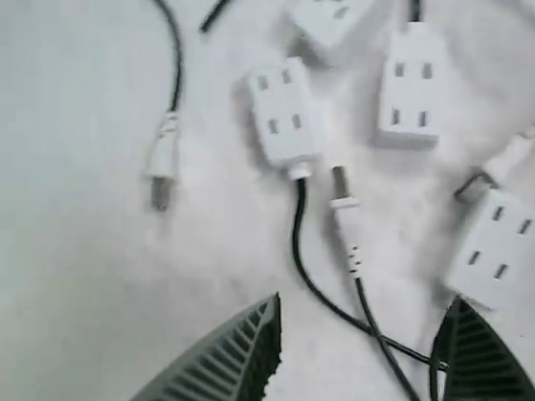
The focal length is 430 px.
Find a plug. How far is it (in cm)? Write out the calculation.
Location: (409, 123)
Opposite edges: (406, 147), (422, 23)
Span in the image = √((422 - 406)² + (147 - 23)²) = 125 px
Actual span ≈ 5.2 cm
Depth = focal length · actual span / span in the image = 430 · 5.2 / 125 = 17.9 cm
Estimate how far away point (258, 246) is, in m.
0.205
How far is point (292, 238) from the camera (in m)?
0.199
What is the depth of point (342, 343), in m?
0.199
